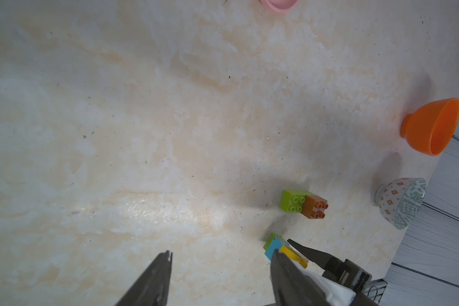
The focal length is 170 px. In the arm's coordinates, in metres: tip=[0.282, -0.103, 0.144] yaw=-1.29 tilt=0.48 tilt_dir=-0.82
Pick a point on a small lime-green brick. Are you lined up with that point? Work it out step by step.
Small lime-green brick: at (269, 239)
Going straight down, the gripper lands at: (170, 176)
Error right in the image ≈ 0.162 m
Error up in the image ≈ -0.133 m
Image right, in the arm's axes = (cos(yaw), sin(yaw)) = (cos(-1.29), sin(-1.29)) = (0.277, -0.961)
Image up, in the arm's axes = (-sin(yaw), cos(yaw)) = (0.961, 0.277)
Move = error right × image right + error up × image up = 0.162 × (0.277, -0.961) + (-0.133) × (0.961, 0.277) = (-0.083, -0.193) m
New position = tip + move = (0.282, -0.103) + (-0.083, -0.193) = (0.199, -0.296) m
Distance to move = √((-0.083)² + (-0.193)²) = 0.210 m
Lined up (within 0.02 m)? 0.210 ≥ 0.02, so no
